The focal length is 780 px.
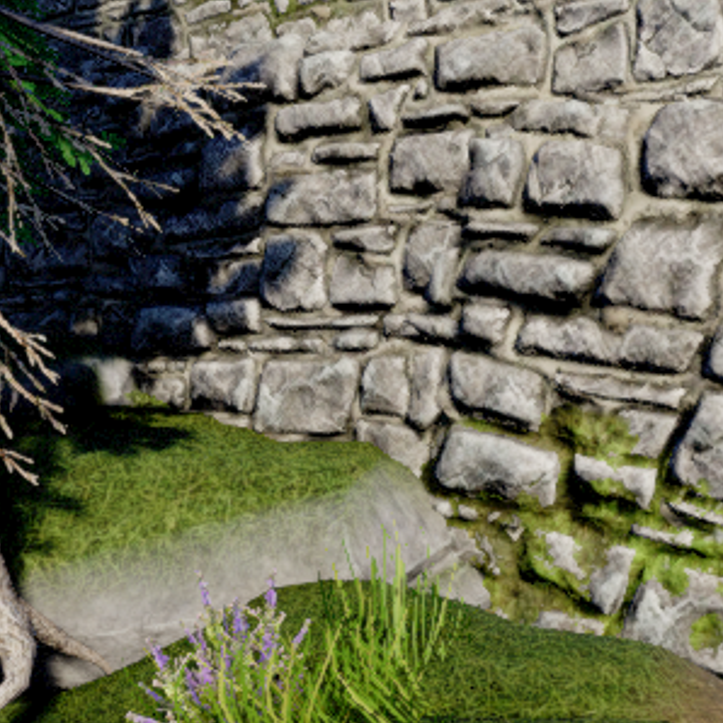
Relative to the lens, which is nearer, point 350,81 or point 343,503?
point 343,503

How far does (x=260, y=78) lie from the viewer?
22.0ft

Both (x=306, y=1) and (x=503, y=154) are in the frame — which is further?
(x=306, y=1)

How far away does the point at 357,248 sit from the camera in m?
6.19

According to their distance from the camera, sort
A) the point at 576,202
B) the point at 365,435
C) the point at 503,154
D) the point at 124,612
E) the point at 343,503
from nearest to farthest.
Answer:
the point at 124,612 < the point at 343,503 < the point at 576,202 < the point at 503,154 < the point at 365,435

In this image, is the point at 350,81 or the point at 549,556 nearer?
the point at 549,556

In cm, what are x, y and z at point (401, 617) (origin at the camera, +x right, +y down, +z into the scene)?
(18, 112, 323)

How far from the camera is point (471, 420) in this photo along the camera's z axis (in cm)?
548

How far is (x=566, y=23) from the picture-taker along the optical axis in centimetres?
574

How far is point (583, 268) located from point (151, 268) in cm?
386

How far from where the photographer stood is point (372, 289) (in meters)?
6.05

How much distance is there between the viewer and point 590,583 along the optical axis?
4.85 meters

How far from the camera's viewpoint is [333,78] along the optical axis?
252 inches

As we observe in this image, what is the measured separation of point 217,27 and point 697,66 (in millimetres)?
4113

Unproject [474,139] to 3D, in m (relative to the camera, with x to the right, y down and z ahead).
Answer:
(0.81, -1.48, 5.76)

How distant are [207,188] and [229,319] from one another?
107 cm

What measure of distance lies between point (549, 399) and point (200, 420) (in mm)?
2931

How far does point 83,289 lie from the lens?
7.73 metres

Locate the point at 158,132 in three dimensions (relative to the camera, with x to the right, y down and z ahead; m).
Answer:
(-1.65, -1.83, 7.25)

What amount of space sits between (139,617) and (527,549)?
2.53 meters

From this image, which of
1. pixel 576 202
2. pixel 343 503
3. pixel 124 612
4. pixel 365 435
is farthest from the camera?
pixel 365 435

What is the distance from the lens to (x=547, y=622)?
4.93m

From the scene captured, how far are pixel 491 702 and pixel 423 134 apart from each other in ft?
14.1
